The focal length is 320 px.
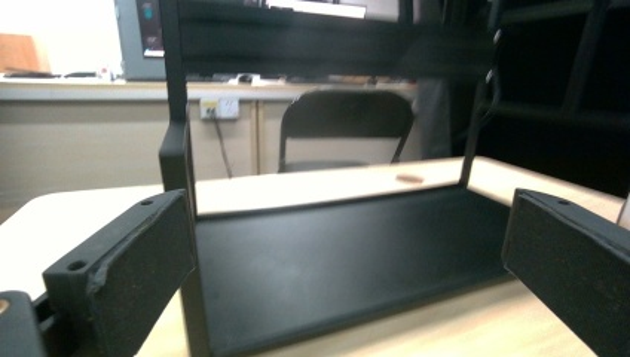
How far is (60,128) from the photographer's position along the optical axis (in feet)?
4.102

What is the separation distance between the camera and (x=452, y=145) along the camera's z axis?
64.26 inches

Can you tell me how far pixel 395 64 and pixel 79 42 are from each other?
132.33 inches

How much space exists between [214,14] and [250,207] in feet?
0.747

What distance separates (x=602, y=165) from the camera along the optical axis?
108.8cm

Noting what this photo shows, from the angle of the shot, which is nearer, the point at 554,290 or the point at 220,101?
the point at 554,290

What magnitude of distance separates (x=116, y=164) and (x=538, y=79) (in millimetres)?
1753

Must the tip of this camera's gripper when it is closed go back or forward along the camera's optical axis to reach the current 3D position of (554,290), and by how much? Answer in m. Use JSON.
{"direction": "back", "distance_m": 0.037}

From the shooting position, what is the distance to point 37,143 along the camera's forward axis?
123.4cm

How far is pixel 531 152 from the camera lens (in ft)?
4.341

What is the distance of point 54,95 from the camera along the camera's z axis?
47.64 inches

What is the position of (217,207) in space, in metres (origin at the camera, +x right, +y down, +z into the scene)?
(-0.125, 0.036, 0.417)

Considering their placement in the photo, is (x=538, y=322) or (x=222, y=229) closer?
(x=538, y=322)

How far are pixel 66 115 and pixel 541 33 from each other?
185.5 cm

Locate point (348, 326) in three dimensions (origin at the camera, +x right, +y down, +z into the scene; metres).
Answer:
(0.023, 0.103, 0.226)

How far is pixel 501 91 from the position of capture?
1412 mm

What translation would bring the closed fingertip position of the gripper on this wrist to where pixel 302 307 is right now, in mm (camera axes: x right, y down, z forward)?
(-18, 82, 113)

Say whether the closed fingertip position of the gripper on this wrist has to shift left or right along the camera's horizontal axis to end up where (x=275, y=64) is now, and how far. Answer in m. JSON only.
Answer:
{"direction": "left", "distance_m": 0.047}

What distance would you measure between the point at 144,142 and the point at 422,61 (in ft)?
4.404

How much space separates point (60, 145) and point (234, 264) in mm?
1379

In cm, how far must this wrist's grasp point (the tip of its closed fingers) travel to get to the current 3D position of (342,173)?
47.7

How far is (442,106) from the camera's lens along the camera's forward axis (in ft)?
5.080

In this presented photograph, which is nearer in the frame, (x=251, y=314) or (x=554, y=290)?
(x=554, y=290)

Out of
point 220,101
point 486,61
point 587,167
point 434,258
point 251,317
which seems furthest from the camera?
point 220,101

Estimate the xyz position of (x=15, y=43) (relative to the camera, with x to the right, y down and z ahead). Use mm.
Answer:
(-2504, -1135, 2698)

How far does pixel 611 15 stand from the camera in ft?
3.323

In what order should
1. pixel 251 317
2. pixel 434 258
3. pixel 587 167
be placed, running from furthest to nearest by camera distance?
1. pixel 587 167
2. pixel 434 258
3. pixel 251 317
